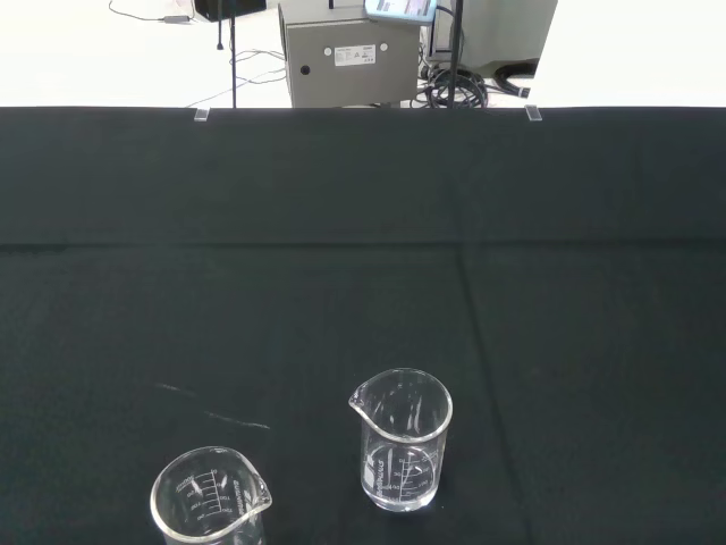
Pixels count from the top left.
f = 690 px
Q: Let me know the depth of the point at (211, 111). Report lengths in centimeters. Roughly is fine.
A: Roughly 103 cm.
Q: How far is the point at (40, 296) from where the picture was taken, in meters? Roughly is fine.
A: Roughly 0.72 m.
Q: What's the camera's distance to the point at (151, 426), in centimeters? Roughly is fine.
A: Roughly 60 cm.
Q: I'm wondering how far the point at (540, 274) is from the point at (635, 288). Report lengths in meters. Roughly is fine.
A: Roughly 0.10 m.
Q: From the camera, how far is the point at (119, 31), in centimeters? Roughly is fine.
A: Roughly 327 cm.
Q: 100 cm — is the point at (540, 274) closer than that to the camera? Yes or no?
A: Yes.
